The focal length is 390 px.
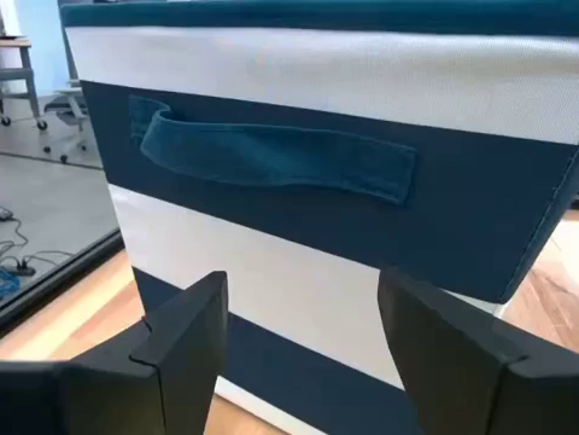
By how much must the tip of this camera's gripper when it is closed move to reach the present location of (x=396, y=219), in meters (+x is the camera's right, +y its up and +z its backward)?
(0.039, 0.020, -0.049)

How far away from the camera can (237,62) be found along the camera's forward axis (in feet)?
0.527

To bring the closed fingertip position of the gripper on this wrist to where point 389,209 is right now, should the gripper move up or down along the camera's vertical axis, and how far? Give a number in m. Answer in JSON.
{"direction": "up", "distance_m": 0.023}

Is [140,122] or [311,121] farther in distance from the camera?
[140,122]

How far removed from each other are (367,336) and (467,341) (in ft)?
0.420

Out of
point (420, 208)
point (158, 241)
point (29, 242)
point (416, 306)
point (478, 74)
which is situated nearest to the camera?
point (416, 306)

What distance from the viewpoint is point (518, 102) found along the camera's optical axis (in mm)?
125

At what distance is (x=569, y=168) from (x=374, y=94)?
0.066m

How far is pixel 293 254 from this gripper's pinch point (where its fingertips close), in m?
0.080

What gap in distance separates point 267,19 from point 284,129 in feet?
0.137

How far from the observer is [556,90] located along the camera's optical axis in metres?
0.120

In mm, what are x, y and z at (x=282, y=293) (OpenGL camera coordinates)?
(-4, -40, -205)

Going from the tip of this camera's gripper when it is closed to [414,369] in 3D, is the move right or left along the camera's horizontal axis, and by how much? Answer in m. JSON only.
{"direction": "right", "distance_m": 0.024}

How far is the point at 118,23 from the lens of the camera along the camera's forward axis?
0.591 ft

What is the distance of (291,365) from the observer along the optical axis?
0.738ft

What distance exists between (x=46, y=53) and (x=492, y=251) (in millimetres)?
4757

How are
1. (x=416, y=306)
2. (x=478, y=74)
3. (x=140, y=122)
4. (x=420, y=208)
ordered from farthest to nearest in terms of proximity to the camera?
(x=140, y=122) → (x=420, y=208) → (x=478, y=74) → (x=416, y=306)

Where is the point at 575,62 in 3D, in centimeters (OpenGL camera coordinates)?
(8.1, 4.4, -11.5)

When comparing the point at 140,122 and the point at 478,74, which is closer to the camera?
the point at 478,74

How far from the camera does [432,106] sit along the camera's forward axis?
0.445ft

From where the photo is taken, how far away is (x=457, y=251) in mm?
153

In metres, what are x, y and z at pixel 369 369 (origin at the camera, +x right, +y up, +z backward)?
(0.040, -0.077, -0.200)

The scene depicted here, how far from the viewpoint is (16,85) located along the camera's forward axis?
3.612 m

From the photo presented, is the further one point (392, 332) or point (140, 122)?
point (140, 122)

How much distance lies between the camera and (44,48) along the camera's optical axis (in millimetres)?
3774

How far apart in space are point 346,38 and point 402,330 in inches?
3.96

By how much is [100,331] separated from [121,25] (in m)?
0.282
